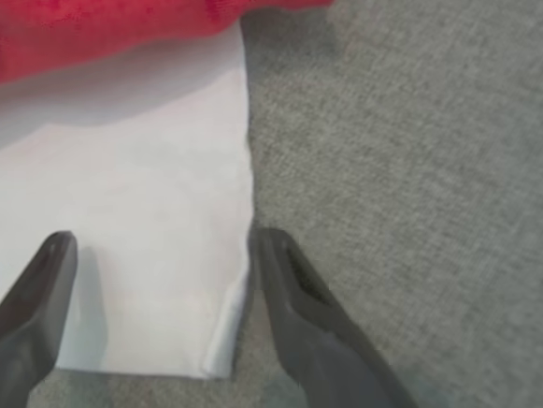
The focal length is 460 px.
From the lens, point (415, 175) is about 99 mm away.
The estimated distance from point (201, 327) to point (164, 130) is 46 mm.
Taking depth into account, point (86, 17) and point (380, 237) are 69 mm apart.
The distance separating point (415, 175) and point (239, 231) is roughly 35 mm.
The camera sees point (164, 130) at a depth of 106 mm.
